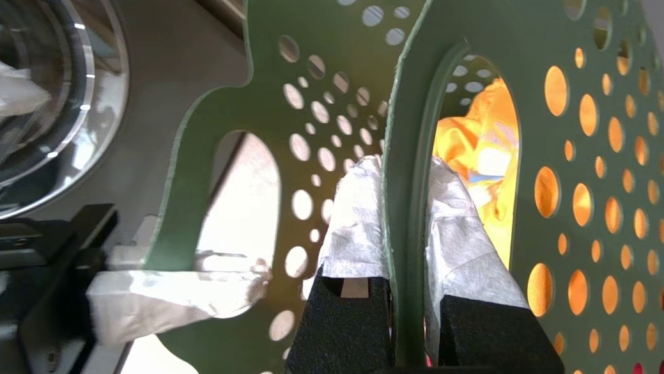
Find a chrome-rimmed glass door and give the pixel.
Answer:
(57, 54)

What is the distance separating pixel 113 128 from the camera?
0.874 meters

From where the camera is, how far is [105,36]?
2.577 ft

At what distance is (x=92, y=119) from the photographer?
85.2 centimetres

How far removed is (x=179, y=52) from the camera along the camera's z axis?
34.93 inches

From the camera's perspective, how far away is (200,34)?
897mm

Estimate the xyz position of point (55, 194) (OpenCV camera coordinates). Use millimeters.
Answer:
(-568, 16, 893)

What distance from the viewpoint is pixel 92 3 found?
75.2cm

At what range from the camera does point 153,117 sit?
0.920 meters

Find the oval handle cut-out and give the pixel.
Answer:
(476, 144)

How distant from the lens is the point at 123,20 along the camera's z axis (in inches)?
31.30
